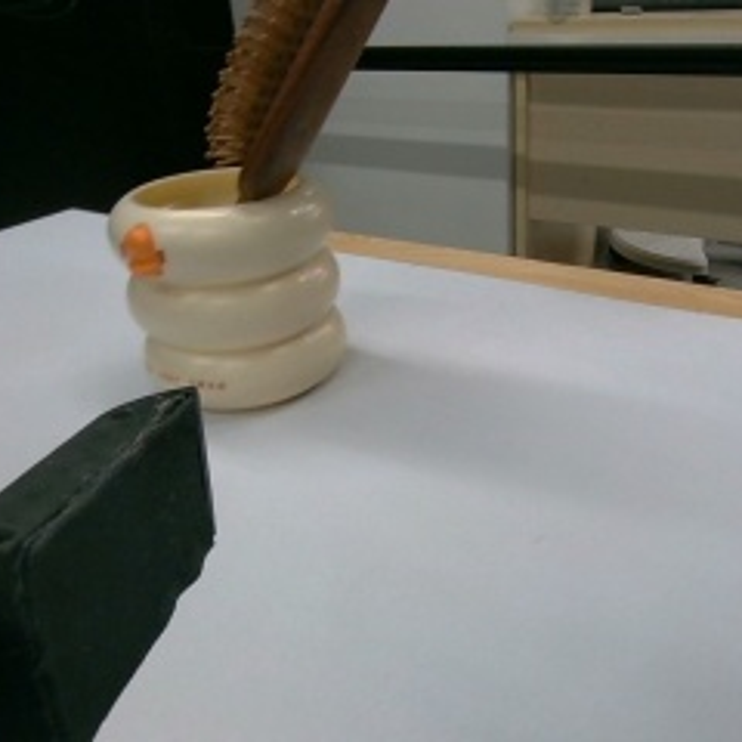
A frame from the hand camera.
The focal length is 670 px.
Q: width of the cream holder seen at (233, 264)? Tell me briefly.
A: That'd be about 9.7 cm.
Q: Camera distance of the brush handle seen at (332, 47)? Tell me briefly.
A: Around 25.9 cm.
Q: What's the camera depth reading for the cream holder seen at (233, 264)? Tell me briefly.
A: That's 28.8 cm.
